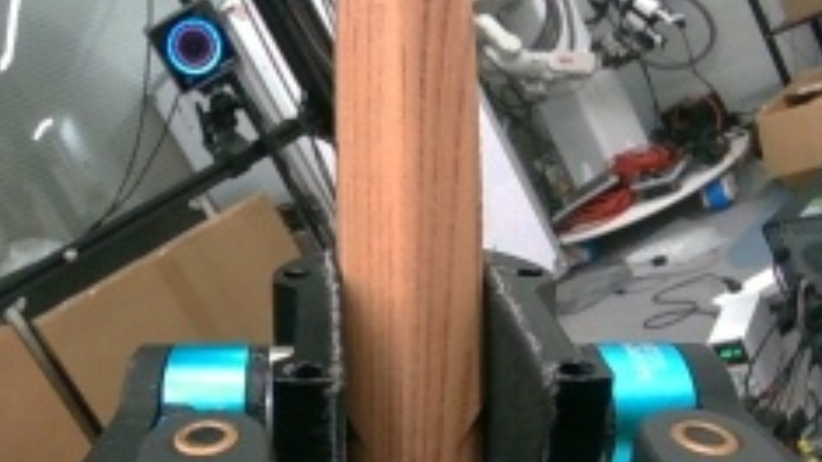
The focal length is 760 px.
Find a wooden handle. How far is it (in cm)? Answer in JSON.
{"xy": [404, 57], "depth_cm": 9.2}
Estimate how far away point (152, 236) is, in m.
2.324
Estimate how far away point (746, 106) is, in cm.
304.5
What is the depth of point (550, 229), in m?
2.924
